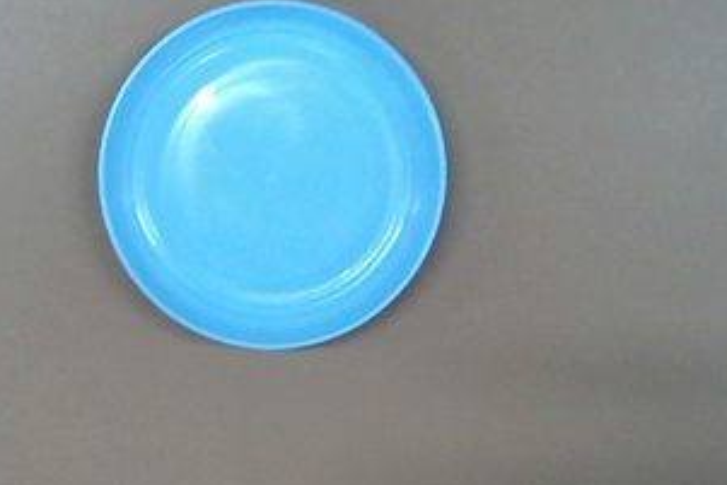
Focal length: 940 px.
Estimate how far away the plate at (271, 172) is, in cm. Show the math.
True size ≈ 20.0 cm
Edges: (272, 1), (272, 348)
Size in pixels = 348 - 1 = 347 px
Depth = focal length · true size / size in pixels = 940 · 20.0 / 347 = 54.2 cm
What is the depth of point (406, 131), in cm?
53.8
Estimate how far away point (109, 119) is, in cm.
53.3
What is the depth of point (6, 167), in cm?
56.9
